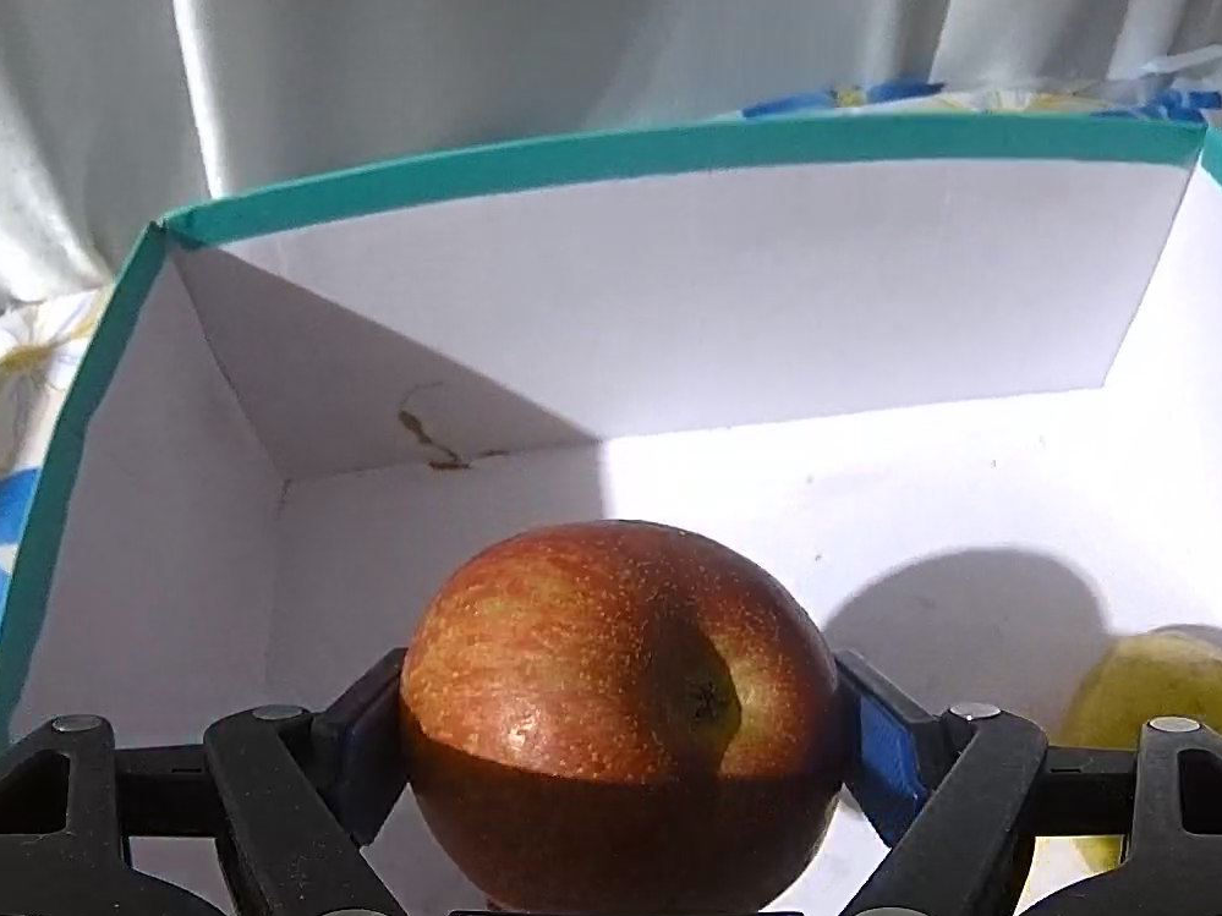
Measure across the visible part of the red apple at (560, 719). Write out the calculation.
True size ≈ 5.8 cm
Opposite edges: (401, 719), (847, 719)
Apparent size = 847 - 401 = 446 px
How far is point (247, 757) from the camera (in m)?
0.09
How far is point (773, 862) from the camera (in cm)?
10.8
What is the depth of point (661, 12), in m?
0.36
